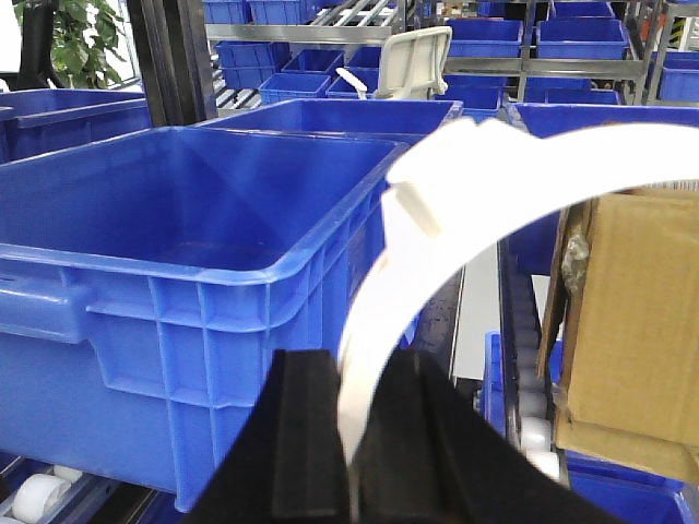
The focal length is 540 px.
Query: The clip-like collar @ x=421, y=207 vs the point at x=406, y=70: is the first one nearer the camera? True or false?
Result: True.
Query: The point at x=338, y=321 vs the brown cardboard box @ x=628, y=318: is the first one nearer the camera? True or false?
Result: False.
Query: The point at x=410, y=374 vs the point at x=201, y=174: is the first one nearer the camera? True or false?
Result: True.
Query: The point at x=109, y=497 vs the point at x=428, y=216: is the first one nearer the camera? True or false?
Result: False.
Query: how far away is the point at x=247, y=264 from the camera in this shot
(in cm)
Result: 68.9
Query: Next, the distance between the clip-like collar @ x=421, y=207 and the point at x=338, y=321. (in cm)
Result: 30.9
